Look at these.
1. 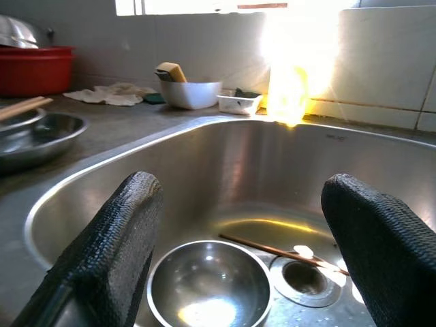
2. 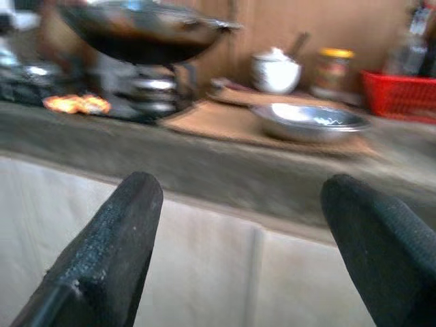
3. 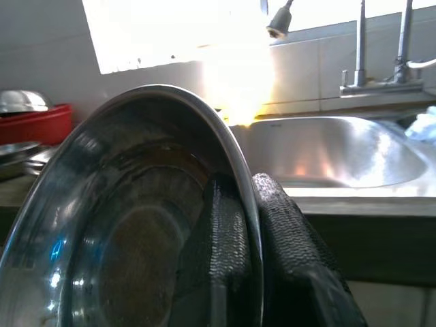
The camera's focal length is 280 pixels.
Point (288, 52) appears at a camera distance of 28.3 inches.
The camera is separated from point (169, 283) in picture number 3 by 5.2 inches.
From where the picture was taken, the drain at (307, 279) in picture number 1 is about 16.5 inches away.
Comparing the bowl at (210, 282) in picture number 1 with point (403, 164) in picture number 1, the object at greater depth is point (403, 164) in picture number 1.
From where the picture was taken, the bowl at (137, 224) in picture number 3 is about 6.2 inches away.
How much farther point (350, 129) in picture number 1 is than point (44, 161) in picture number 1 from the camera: 7.3 inches.
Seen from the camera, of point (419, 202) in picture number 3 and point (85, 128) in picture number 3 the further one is point (419, 202) in picture number 3.
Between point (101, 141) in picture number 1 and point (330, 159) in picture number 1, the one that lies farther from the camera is point (330, 159) in picture number 1.
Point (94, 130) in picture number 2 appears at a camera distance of 16.5 inches.
